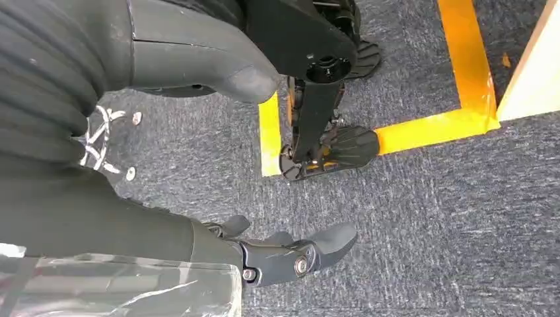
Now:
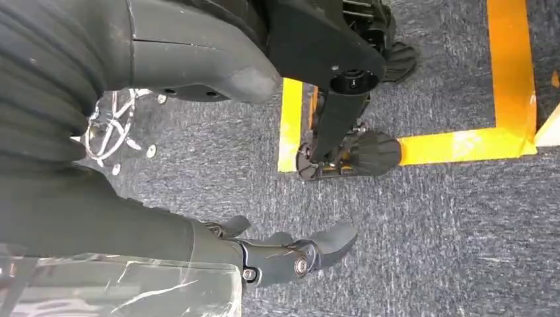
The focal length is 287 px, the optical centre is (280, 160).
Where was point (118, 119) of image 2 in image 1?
[93, 144]
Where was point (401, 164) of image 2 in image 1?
[380, 154]
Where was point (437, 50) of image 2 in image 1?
[399, 44]
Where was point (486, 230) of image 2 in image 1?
[466, 205]
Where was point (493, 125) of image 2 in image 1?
[459, 107]
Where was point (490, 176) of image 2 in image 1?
[463, 154]
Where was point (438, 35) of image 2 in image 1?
[398, 30]
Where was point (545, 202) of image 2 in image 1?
[514, 171]
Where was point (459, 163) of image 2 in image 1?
[434, 145]
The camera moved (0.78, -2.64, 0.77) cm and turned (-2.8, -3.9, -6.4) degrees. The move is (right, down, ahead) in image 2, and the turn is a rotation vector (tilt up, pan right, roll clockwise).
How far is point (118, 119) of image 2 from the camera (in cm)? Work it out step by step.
Match in image 1: (93, 144)
Lens distortion: small
With the camera's turn undone = (93, 144) rotated by (2.8, 3.9, 6.4) degrees = (122, 112)
Shift in y = 112 - 119 = -7 px, too small to triangulate
Depth by eye ~ 114.1 cm
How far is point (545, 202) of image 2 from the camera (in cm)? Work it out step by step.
Match in image 1: (514, 171)
Lens distortion: small
With the camera's turn undone = (514, 171) rotated by (2.8, 3.9, 6.4) degrees = (546, 186)
Shift in y = 186 - 202 = -16 px
Pixels from centre = 186 - 160 = 26 px
Depth = (focal length * move down - pixels from centre * move ahead) / shift = (287 * (-2.64) - 26 * 0.77) / (-16) = (-757.68 - 20.02) / (-16) = -777.7 / (-16) = 48.6 cm
